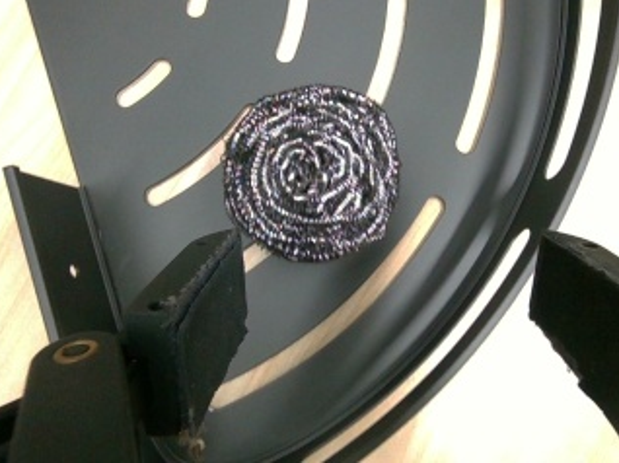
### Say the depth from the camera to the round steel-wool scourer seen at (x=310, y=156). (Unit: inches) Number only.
5.0

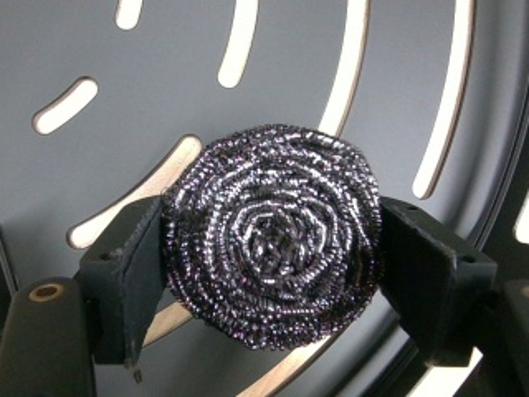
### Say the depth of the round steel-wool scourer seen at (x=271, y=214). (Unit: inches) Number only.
3.0

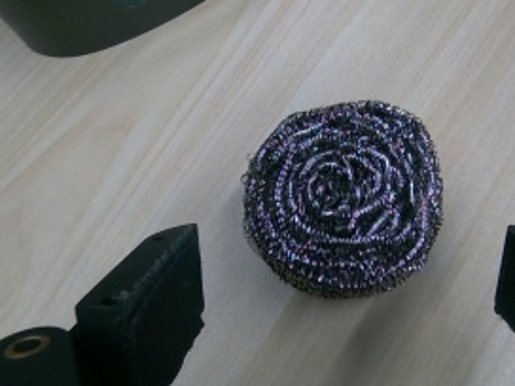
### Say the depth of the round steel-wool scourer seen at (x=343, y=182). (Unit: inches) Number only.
4.2

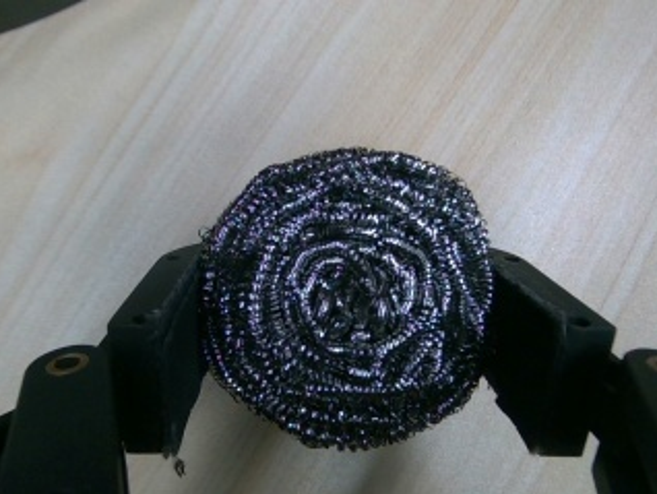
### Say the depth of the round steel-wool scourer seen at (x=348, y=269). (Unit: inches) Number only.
2.7

